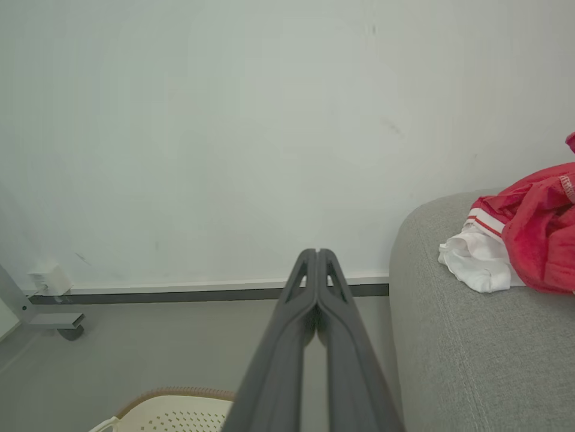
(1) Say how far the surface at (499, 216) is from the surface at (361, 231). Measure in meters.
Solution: Roughly 0.413 meters in a straight line.
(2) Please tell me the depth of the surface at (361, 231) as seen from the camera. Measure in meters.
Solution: Depth: 0.681 meters.
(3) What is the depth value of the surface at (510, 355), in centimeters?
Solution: The surface at (510, 355) sits about 20.0 centimeters away.
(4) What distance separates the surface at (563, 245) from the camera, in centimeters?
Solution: It's roughly 20.1 centimeters from the lens.
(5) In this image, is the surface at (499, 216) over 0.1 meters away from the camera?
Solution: yes
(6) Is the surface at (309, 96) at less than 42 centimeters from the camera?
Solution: no
